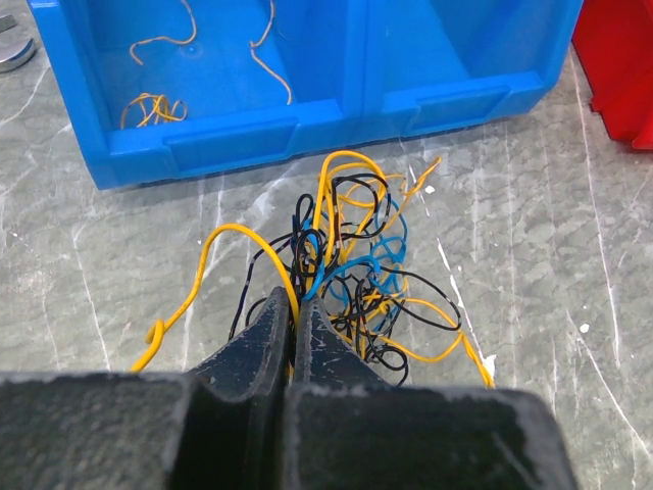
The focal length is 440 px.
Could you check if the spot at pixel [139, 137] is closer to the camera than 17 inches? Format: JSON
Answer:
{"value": true}
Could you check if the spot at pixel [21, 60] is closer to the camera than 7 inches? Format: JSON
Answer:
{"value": false}
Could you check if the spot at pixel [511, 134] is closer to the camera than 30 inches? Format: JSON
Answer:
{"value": true}
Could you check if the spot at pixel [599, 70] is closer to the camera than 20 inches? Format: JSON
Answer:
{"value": true}
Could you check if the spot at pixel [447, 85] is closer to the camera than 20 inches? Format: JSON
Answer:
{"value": true}
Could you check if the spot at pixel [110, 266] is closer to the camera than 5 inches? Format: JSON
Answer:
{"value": false}
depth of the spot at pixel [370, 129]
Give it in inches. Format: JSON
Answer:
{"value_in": 11.0}
